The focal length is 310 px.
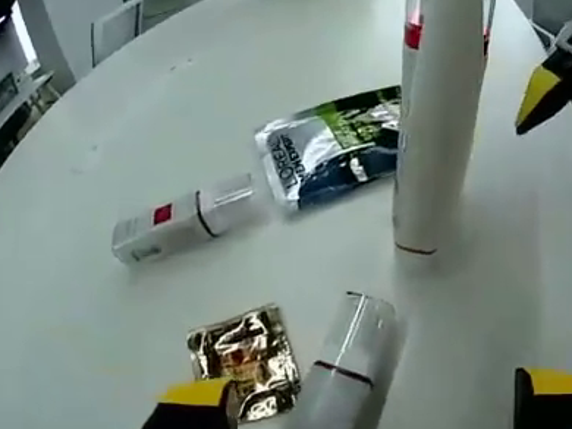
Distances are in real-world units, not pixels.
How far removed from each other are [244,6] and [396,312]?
2.907ft

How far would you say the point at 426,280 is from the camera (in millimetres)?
168

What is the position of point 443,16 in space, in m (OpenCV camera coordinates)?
(0.035, -0.050, 0.058)

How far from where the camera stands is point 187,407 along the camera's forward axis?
8.0cm

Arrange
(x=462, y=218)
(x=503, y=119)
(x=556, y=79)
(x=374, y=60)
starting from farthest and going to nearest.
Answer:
(x=374, y=60) → (x=503, y=119) → (x=462, y=218) → (x=556, y=79)

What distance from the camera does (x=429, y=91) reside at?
77mm

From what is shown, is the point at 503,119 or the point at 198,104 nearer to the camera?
the point at 503,119

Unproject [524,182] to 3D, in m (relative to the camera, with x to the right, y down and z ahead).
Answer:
(0.186, -0.029, 0.192)

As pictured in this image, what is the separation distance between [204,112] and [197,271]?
213 millimetres

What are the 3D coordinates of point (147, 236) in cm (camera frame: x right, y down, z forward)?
(-10.2, 1.4, 21.0)

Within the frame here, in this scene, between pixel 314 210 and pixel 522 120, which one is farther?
pixel 314 210

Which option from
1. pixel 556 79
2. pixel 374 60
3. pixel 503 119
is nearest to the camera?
pixel 556 79

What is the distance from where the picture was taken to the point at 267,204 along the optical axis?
0.767 ft

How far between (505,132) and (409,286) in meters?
0.189

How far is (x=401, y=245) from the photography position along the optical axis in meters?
0.149

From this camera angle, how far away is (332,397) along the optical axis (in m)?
0.117

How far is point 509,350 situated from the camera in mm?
127

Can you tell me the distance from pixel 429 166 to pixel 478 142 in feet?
0.592

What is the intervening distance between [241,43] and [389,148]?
1.306ft

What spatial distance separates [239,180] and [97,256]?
160 millimetres

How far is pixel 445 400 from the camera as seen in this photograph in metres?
0.124

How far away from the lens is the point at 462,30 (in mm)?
58

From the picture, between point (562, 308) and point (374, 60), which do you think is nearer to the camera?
point (562, 308)
